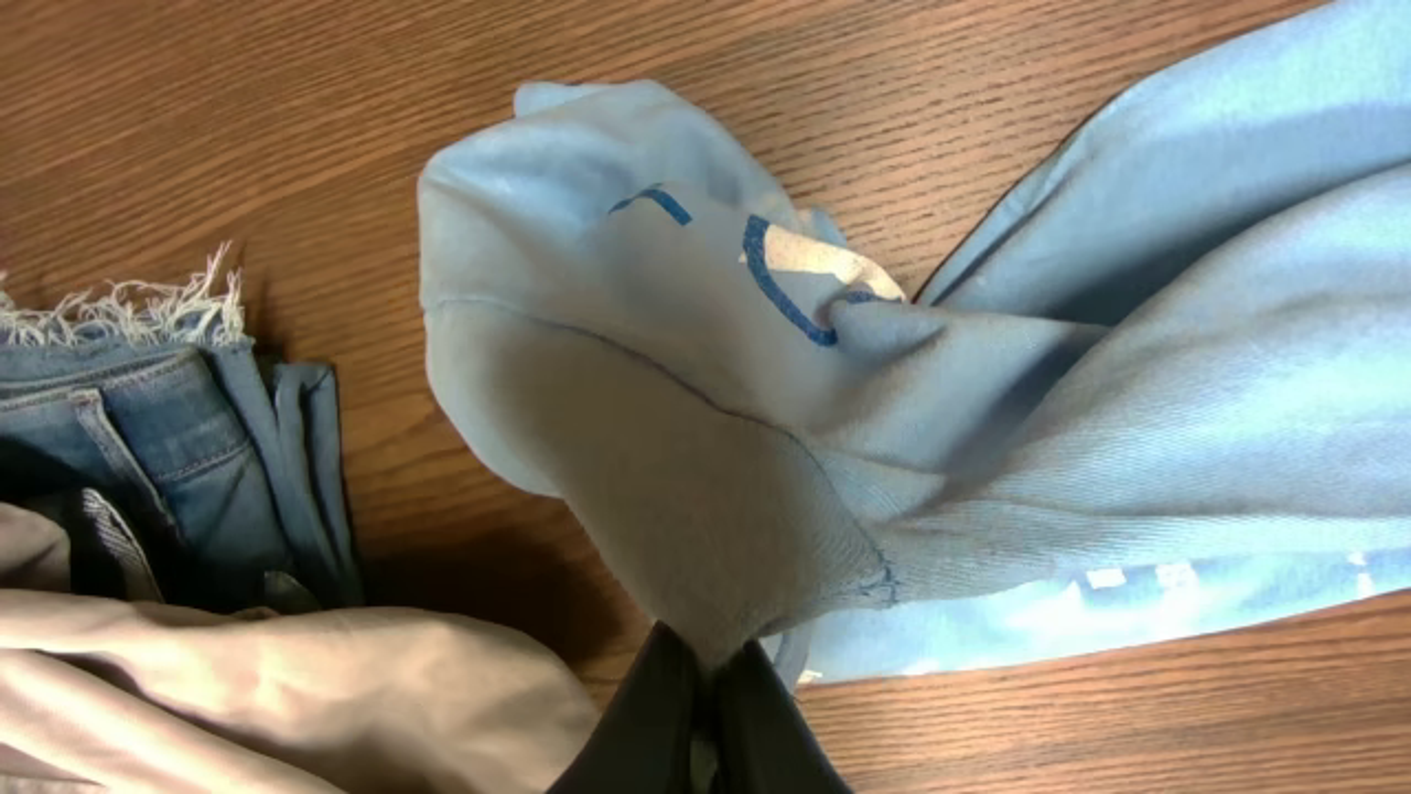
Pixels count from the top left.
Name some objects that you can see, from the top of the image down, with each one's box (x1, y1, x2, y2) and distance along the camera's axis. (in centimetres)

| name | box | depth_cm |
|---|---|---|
| blue denim shorts | [0, 340, 364, 611] | 25.3 |
| beige cloth | [0, 505, 595, 794] | 19.2 |

